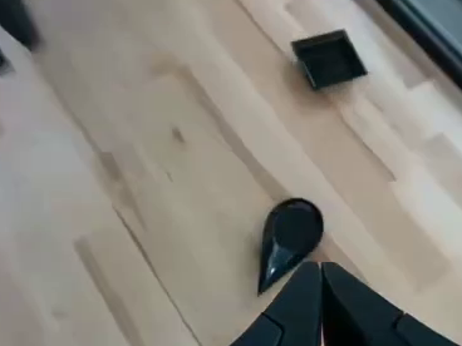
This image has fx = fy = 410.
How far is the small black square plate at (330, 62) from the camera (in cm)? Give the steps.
Real span ≈ 6.0 cm
Edge pixels: (301, 66), (355, 51)
Span in pixels = √((355 − 301)² + (66 − 51)²) = 56 px
Distance from the camera = focal length × real span / span in pixels = 410 × 6.0 / 56 = 43.9 cm
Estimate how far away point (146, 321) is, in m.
0.330
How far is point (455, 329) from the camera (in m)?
0.347
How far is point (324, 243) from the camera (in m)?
0.365
